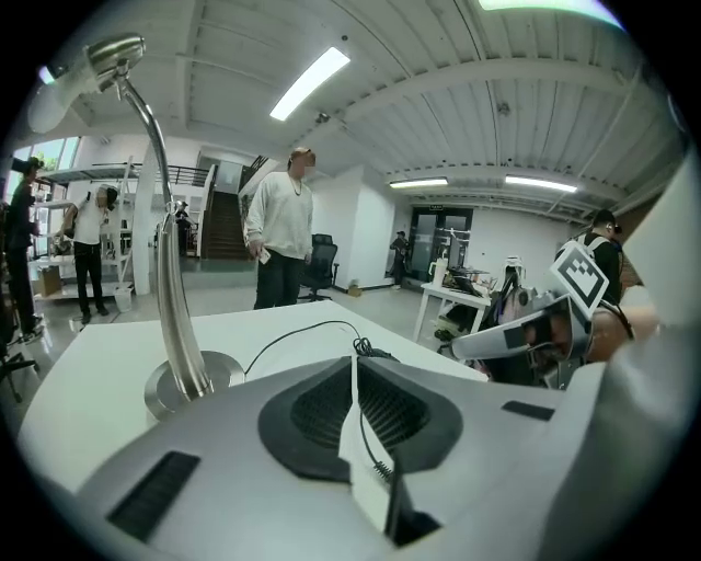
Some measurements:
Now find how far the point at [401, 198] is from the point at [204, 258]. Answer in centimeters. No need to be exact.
about 565 centimeters
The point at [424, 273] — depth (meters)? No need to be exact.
about 4.80 meters
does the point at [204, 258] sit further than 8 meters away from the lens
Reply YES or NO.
NO
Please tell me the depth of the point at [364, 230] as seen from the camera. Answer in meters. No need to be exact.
about 3.49 meters
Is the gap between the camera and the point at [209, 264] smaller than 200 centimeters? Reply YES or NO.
NO
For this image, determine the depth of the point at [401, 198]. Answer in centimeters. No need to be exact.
about 429 centimeters
